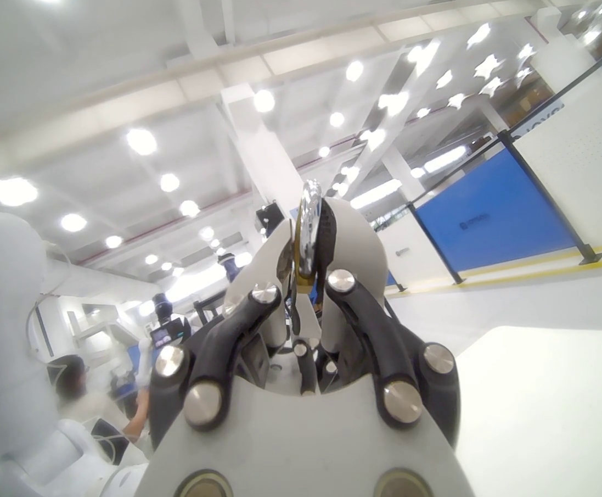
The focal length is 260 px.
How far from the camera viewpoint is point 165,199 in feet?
20.784

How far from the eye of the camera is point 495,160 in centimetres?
205.9

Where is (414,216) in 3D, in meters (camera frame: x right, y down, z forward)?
(1.462, -0.412, 3.294)

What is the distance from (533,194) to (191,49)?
5082 millimetres

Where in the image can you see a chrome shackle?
(307, 225)

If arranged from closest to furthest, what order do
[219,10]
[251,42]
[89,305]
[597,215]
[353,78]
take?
1. [597,215]
2. [219,10]
3. [251,42]
4. [353,78]
5. [89,305]

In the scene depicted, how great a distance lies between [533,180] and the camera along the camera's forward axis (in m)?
1.872

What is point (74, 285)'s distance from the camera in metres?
6.329

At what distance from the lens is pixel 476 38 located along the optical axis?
217.47 inches

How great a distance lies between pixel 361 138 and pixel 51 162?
6765 millimetres

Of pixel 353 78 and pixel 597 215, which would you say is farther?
pixel 353 78

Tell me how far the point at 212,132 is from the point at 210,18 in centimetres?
192.4

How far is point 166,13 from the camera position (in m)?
3.470

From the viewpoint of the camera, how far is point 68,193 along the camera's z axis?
16.020 feet

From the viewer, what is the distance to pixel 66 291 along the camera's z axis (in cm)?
612.1

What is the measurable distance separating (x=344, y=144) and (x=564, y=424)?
7647 mm

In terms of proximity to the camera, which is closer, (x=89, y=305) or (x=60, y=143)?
(x=60, y=143)

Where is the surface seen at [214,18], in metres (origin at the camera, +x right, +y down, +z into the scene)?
(-1.388, -3.629, 3.805)
